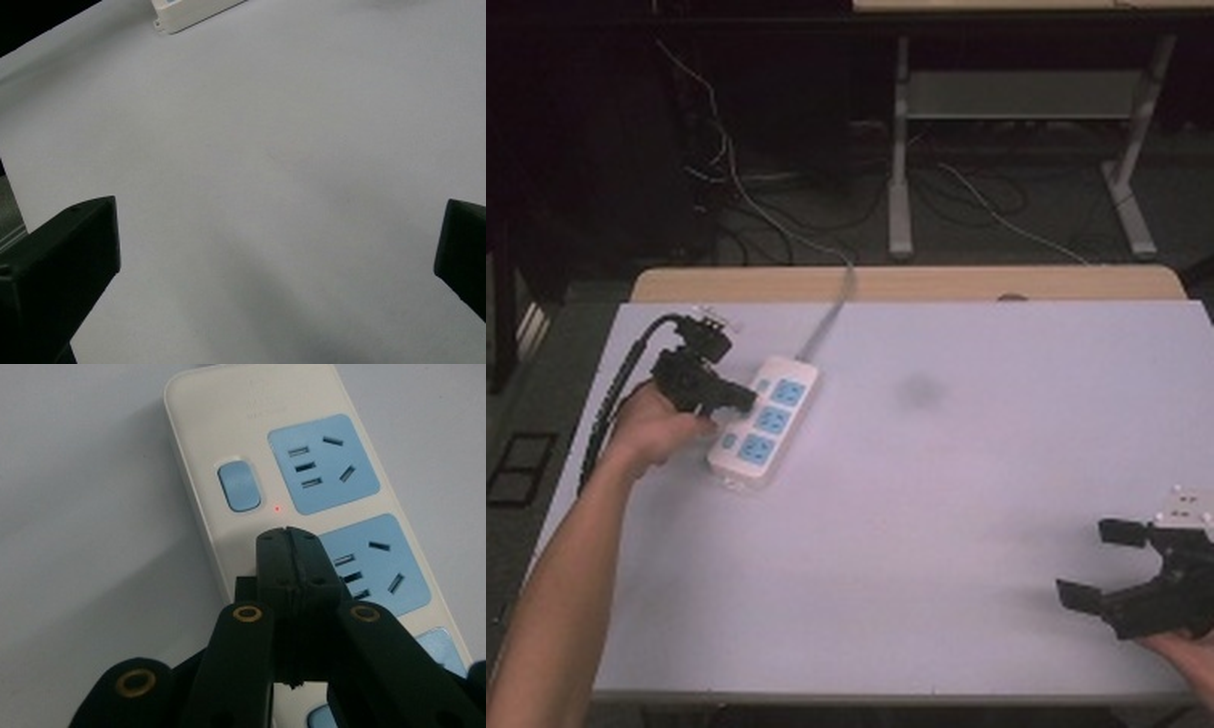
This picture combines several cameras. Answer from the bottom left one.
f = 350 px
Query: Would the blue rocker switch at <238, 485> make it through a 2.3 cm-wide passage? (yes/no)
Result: yes
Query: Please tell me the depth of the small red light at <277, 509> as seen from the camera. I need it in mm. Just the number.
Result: 119
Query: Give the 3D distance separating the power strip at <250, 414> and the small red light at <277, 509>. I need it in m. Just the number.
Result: 0.04
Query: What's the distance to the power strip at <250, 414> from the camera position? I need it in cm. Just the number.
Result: 13
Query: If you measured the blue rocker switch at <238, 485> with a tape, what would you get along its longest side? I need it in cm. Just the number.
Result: 2
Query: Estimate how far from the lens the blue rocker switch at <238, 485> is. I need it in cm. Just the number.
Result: 12
